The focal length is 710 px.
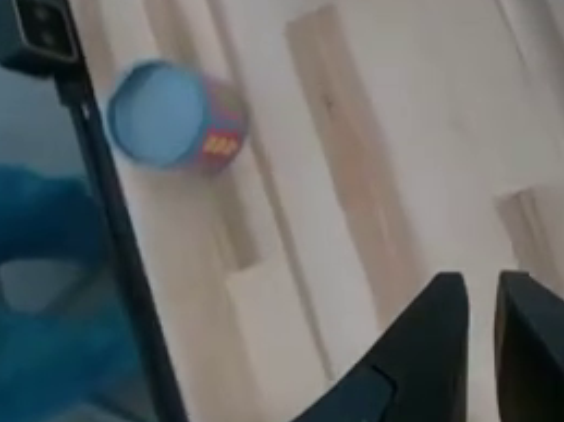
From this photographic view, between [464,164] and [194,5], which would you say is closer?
[464,164]

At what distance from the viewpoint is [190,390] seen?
476mm

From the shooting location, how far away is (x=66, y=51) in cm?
49.6

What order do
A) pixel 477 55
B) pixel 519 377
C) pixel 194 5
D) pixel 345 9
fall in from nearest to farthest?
pixel 519 377 < pixel 477 55 < pixel 345 9 < pixel 194 5

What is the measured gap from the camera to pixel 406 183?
0.42 meters

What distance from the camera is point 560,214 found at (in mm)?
380

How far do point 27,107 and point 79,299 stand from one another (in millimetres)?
464

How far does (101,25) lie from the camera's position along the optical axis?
0.51 meters

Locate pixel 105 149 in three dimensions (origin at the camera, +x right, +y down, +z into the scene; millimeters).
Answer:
(-116, -43, 509)

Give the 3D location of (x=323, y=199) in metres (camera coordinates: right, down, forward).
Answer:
(0.027, -0.008, 0.441)

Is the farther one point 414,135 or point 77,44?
point 77,44

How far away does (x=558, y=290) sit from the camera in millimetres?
380

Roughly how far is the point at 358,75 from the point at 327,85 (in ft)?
0.07

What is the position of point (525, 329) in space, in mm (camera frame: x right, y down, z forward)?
(30, 15, 85)

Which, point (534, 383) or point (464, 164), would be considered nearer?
point (534, 383)

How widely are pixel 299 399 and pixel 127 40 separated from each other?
10.45 inches

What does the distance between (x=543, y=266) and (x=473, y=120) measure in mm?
94

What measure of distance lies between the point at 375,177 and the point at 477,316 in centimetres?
10.3

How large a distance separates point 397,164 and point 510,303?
33.5 centimetres

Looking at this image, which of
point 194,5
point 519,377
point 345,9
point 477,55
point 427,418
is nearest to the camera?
point 427,418

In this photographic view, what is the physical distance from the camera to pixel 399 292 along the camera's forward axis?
41.9cm

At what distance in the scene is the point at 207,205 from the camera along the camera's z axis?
1.557ft

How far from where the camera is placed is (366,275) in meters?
0.43
